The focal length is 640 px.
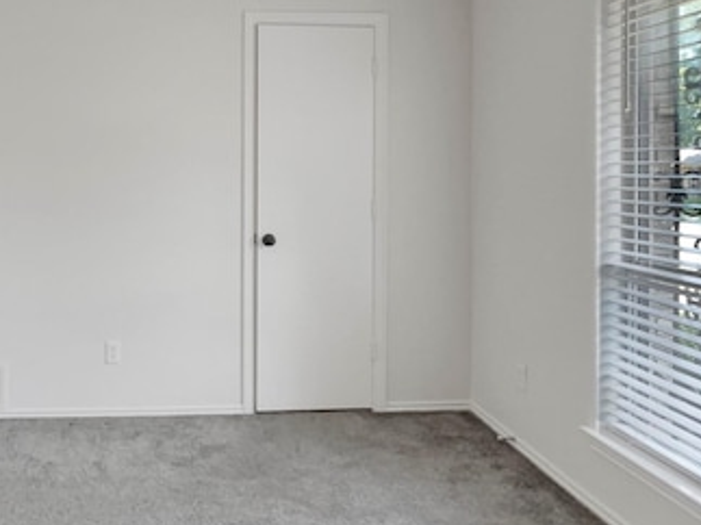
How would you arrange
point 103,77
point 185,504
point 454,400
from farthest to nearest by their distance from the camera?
1. point 454,400
2. point 103,77
3. point 185,504

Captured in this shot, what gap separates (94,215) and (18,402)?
1.08 m

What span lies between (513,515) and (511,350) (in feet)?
3.02

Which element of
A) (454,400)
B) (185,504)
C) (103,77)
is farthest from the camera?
(454,400)

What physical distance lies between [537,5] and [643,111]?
2.72 ft

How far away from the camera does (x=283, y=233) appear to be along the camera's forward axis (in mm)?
3458

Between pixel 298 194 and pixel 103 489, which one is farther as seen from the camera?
pixel 298 194

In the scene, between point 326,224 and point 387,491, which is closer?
point 387,491

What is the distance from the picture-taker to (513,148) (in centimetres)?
327

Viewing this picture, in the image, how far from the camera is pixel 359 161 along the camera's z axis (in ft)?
11.6

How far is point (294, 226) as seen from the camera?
137 inches

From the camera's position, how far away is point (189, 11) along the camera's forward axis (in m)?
3.26

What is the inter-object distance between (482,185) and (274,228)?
1.12 metres

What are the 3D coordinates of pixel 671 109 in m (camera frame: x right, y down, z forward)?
(1.03, -0.51, 2.38)

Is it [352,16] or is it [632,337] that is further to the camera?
[352,16]

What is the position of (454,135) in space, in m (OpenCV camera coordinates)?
(0.54, -0.70, 3.68)

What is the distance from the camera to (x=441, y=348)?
375 cm

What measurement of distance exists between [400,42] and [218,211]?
53.0 inches

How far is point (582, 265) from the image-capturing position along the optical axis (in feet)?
9.13

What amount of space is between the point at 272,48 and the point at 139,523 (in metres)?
2.39

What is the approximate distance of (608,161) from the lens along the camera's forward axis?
266 cm

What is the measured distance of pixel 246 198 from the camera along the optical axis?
340 centimetres

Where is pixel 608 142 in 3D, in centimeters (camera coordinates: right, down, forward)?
(94, -46, 266)
